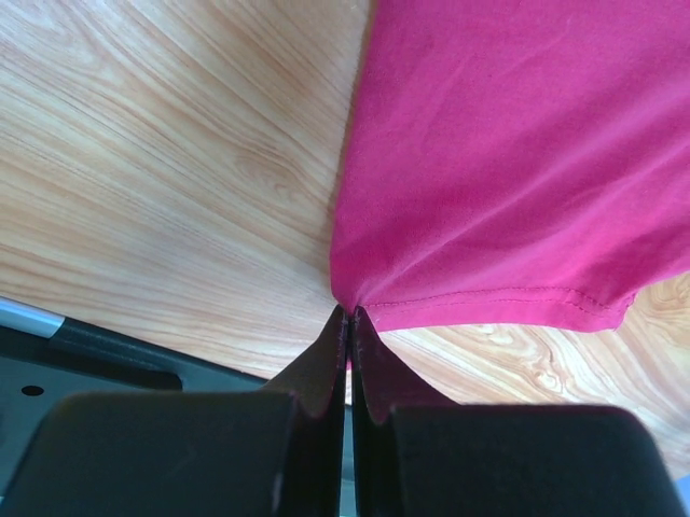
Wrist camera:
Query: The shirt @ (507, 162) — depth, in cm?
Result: approx. 13.6 centimeters
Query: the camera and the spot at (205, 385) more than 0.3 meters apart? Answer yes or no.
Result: no
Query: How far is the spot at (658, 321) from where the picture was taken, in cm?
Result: approx. 24.6 centimeters
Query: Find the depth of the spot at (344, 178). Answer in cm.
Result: approx. 12.8 centimeters
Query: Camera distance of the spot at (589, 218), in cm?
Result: approx. 16.3 centimeters
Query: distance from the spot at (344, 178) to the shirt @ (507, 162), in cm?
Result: approx. 5.4 centimeters
